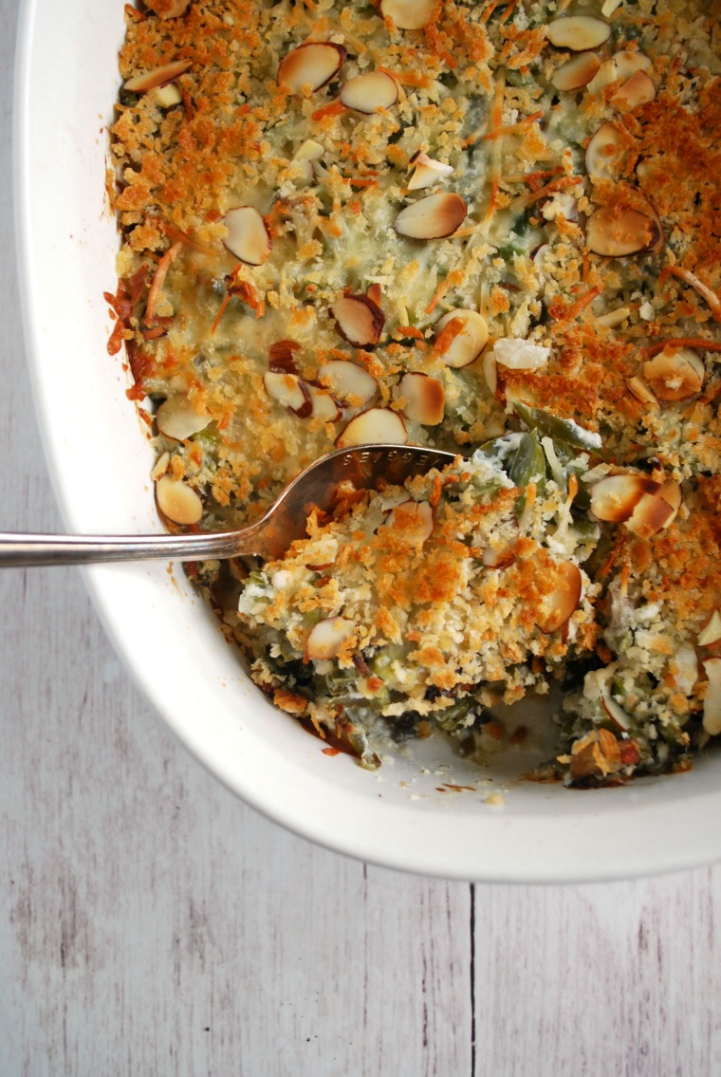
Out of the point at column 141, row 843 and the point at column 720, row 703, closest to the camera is the point at column 720, row 703.
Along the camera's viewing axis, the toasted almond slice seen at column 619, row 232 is 32.7 cm out.
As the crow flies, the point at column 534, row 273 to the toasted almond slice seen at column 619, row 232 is 2.6 cm.
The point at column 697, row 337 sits 32.6 cm from the camera.
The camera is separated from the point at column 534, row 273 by 32.7 cm.
